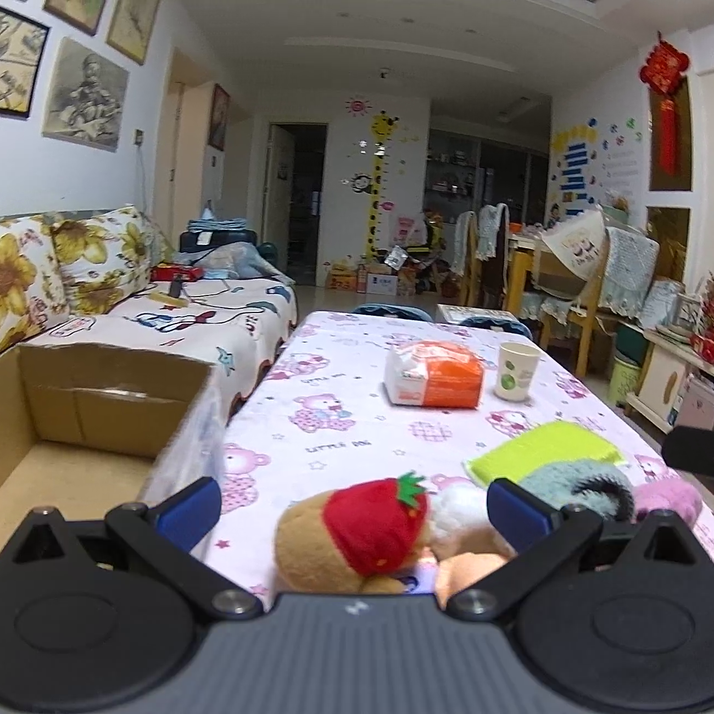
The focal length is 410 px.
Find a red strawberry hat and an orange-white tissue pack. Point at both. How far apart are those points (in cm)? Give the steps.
Red strawberry hat: at (358, 526), depth: about 20.7 cm
Orange-white tissue pack: at (435, 373), depth: about 50.5 cm
Gap across the image: about 13.3 cm
Depth gap = 50.5 - 20.7 = 29.8 cm
Straight-line distance = sqrt(gap across the image^2 + depth gap^2) = sqrt(13.3^2 + 29.8^2) = 32.6 cm
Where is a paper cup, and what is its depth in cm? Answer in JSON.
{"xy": [516, 370], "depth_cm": 54.5}
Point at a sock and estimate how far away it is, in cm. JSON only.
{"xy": [572, 477], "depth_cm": 21.1}
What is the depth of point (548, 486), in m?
0.21
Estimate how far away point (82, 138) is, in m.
1.15
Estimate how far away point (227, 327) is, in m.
1.10
